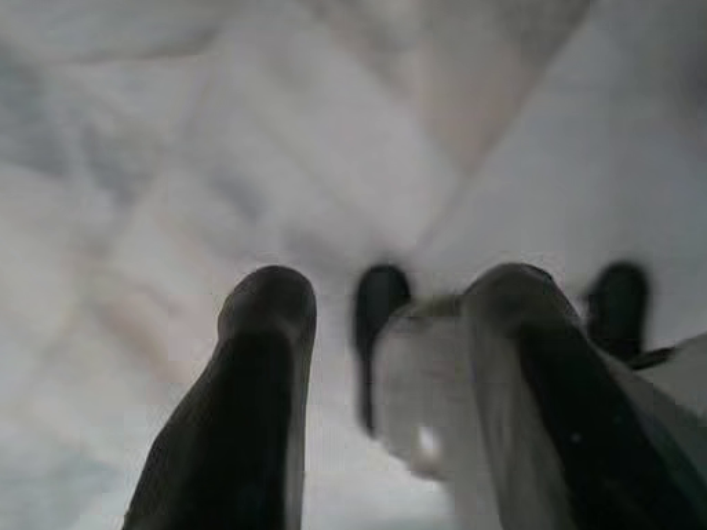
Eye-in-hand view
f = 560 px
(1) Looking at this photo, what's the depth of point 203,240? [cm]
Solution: 56.4 centimetres
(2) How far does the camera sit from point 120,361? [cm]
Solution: 58.0 centimetres
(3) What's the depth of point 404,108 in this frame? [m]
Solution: 0.552 metres
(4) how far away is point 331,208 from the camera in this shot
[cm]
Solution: 56.4 centimetres
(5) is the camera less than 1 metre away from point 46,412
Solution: Yes
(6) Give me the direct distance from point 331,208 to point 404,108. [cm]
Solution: 12.3 centimetres
